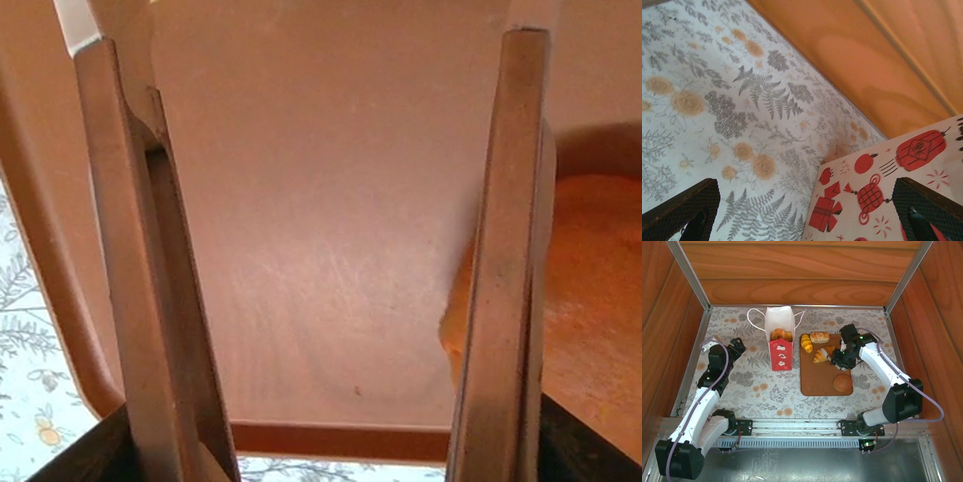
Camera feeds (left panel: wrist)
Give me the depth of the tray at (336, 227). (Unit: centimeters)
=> 21.8 cm.
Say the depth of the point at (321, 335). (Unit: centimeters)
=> 23.9 cm.
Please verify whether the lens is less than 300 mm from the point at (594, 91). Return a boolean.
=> True
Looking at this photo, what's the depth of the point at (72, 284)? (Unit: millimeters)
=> 263 mm.
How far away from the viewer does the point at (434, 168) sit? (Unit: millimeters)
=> 200 mm.
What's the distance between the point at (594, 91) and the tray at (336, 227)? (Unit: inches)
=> 3.8 in.
